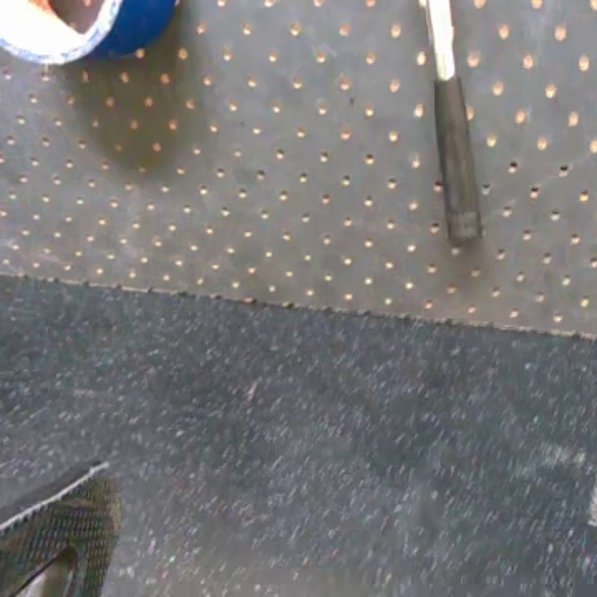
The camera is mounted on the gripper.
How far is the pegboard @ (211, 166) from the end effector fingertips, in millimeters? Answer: Around 264 mm.
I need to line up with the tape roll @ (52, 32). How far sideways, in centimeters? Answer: Left 15.9 cm.
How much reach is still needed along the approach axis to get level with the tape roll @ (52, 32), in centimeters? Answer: Around 23.0 cm.
